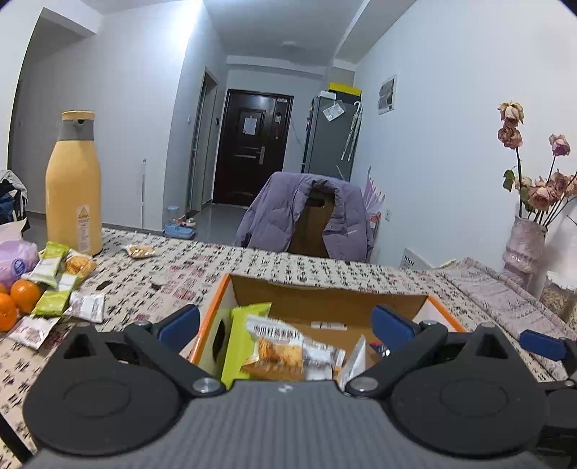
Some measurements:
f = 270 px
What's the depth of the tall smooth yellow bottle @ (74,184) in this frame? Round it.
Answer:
40 centimetres
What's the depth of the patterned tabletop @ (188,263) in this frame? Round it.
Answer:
54 centimetres
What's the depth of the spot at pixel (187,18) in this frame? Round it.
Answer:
197 centimetres
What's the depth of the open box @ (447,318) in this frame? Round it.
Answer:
34 centimetres
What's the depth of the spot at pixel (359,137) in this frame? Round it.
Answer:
282 centimetres
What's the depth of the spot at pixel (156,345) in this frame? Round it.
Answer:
7 centimetres
